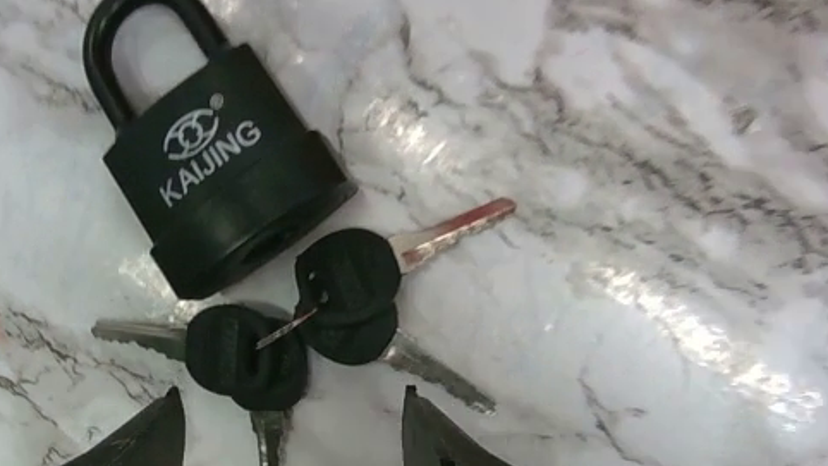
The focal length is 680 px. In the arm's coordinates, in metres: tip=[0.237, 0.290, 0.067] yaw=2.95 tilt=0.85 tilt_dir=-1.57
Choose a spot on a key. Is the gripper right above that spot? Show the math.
Key: pixel (370, 341)
Where the gripper would land: (336, 385)
Gap right in the picture: about 0.011 m
Gap up in the picture: about 0.013 m
Picture right, in the arm's axes = (cos(yaw), sin(yaw)) = (cos(2.95), sin(2.95)) = (-0.982, 0.190)
Picture up, in the arm's axes = (-sin(yaw), cos(yaw)) = (-0.190, -0.982)
Move = gap right * picture right + gap up * picture up = 0.011 * (-0.982, 0.190) + 0.013 * (-0.190, -0.982) = (-0.013, -0.011) m
New position = tip + move = (0.237, 0.290) + (-0.013, -0.011) = (0.224, 0.279) m
Length of the move = sqrt((-0.013)^2 + (-0.011)^2) = 0.017 m
Lined up (within 0.02 m)? 0.017 < 0.02, so yes
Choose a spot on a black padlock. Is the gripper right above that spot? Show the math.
Black padlock: pixel (224, 176)
Where the gripper would land: (336, 385)
Gap right in the picture: about -0.023 m
Gap up in the picture: about 0.058 m
Picture right, in the arm's axes = (cos(yaw), sin(yaw)) = (cos(2.95), sin(2.95)) = (-0.982, 0.190)
Picture up, in the arm's axes = (-sin(yaw), cos(yaw)) = (-0.190, -0.982)
Move = gap right * picture right + gap up * picture up = -0.023 * (-0.982, 0.190) + 0.058 * (-0.190, -0.982) = (0.012, -0.061) m
New position = tip + move = (0.237, 0.290) + (0.012, -0.061) = (0.249, 0.229) m
Length of the move = sqrt(0.012^2 + (-0.061)^2) = 0.062 m
Lined up (within 0.02 m)? 0.062 >= 0.02, so no
